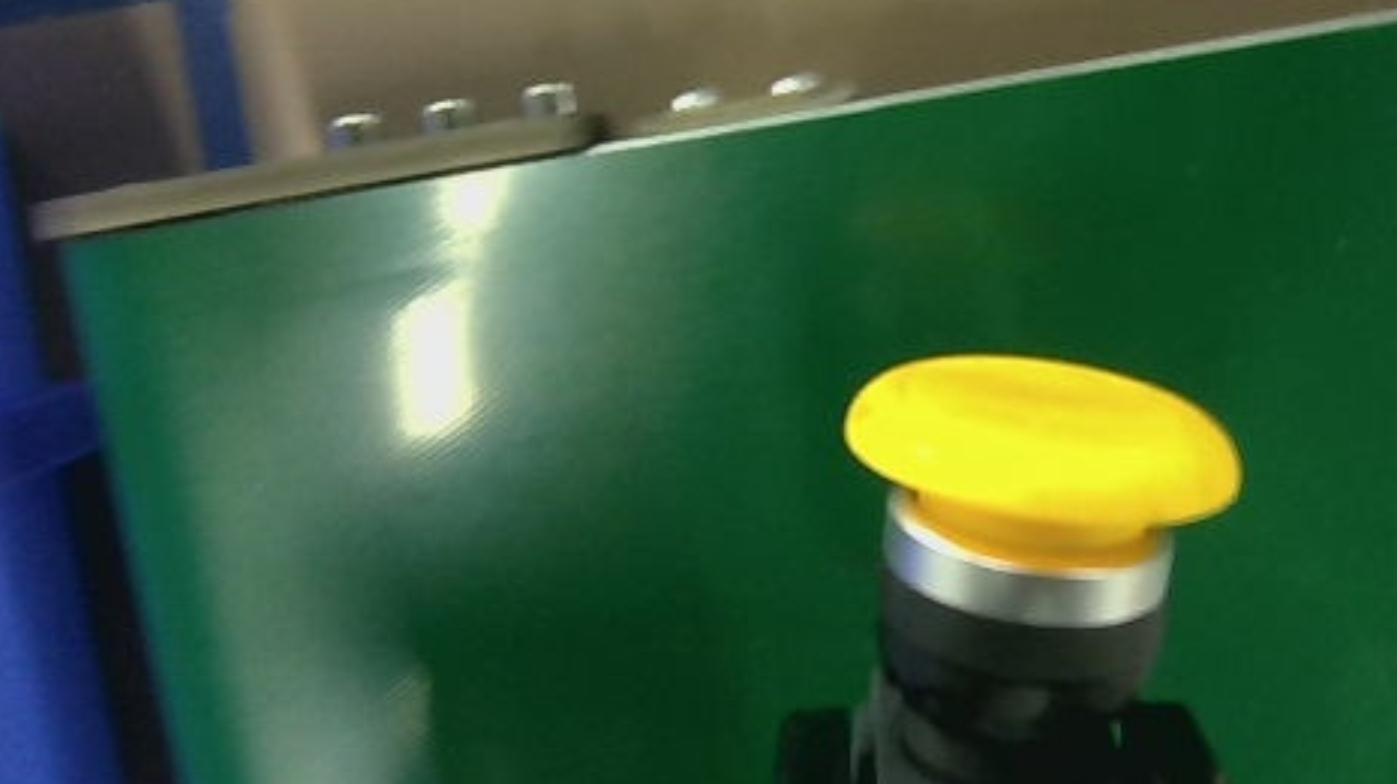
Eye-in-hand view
range to the yellow-capped button near [1037, 464]:
12.9 centimetres
longest extent of the yellow-capped button near [1037, 464]:
3.7 centimetres
